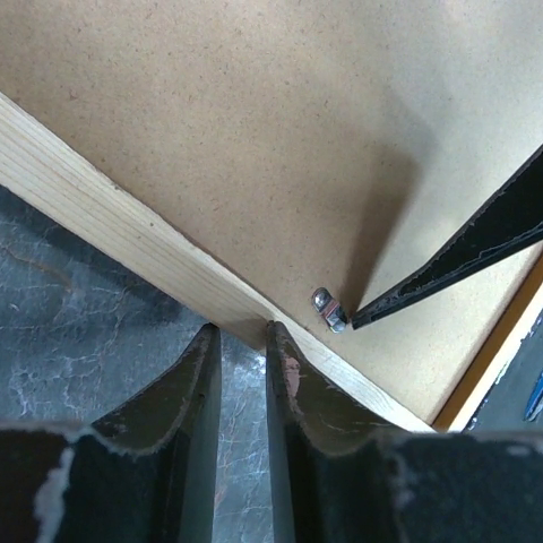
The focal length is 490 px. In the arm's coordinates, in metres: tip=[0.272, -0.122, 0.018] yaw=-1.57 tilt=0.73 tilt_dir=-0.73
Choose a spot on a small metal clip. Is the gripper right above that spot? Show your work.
Small metal clip: pixel (328, 308)
Spot straight below the gripper: (241, 334)
Error right in the image ≈ 0.040 m
Error up in the image ≈ -0.004 m
Image right, in the arm's axes = (cos(yaw), sin(yaw)) = (cos(-1.57), sin(-1.57)) = (0.001, -1.000)
Image up, in the arm's axes = (-sin(yaw), cos(yaw)) = (1.000, 0.001)
Move = error right × image right + error up × image up = 0.040 × (0.001, -1.000) + (-0.004) × (1.000, 0.001) = (-0.004, -0.040) m
Target = tip + move = (0.272, -0.122) + (-0.004, -0.040) = (0.268, -0.162) m
Length of the move = √((-0.004)² + (-0.040)²) = 0.040 m
Lined up (within 0.02 m)? 0.040 ≥ 0.02, so no
